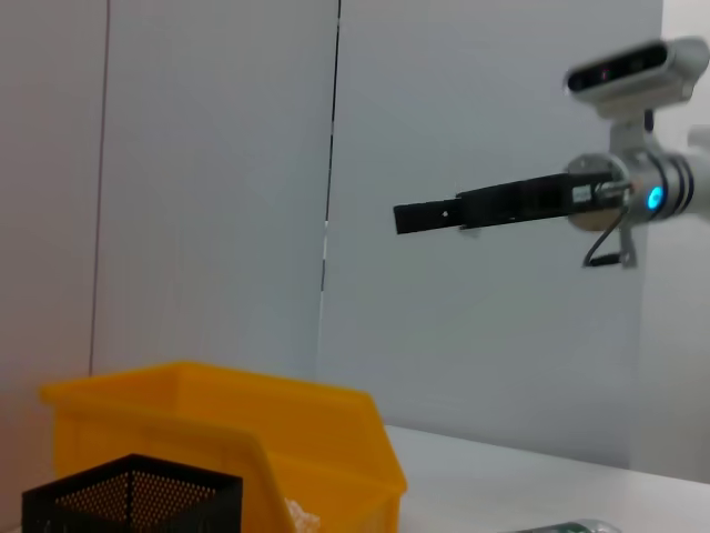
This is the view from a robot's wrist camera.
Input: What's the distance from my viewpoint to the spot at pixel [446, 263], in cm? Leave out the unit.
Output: 86.4
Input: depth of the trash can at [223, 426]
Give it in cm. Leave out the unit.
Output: 38.6
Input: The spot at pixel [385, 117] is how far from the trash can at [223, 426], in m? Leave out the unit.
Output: 0.600
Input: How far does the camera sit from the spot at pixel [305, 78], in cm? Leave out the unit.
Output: 85.5
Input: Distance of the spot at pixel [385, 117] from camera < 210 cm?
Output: Yes.
